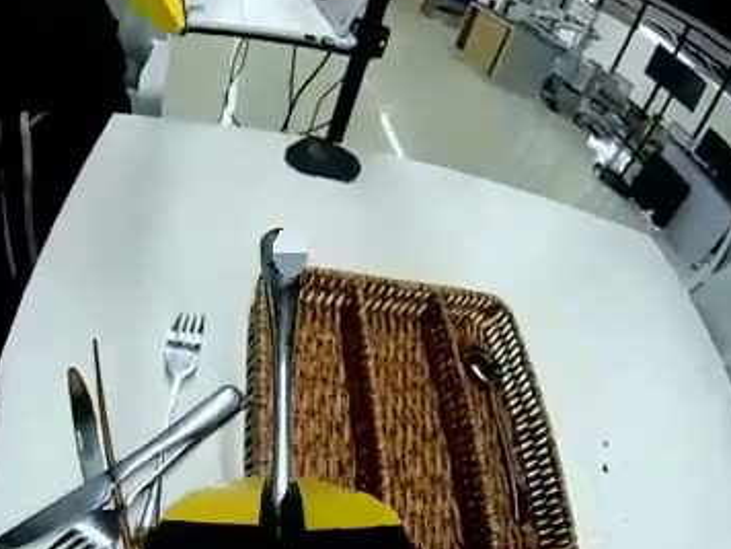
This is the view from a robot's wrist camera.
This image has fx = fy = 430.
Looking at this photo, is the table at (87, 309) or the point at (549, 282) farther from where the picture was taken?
the point at (549, 282)
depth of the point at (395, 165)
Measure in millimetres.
649mm
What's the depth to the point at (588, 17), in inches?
175.6in
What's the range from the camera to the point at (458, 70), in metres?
4.380m
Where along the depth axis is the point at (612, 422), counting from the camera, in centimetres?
45.9cm
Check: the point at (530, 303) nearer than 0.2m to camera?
no
